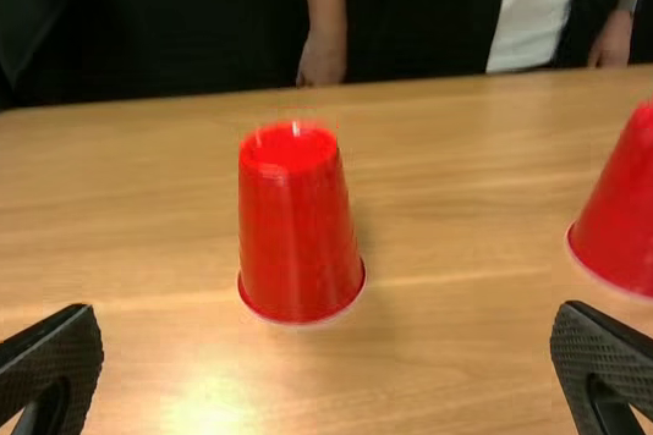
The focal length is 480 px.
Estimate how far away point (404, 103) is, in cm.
59.5
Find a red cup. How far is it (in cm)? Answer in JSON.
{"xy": [301, 265], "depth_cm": 30.4}
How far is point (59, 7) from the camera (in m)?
0.635
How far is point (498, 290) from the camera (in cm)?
34.0
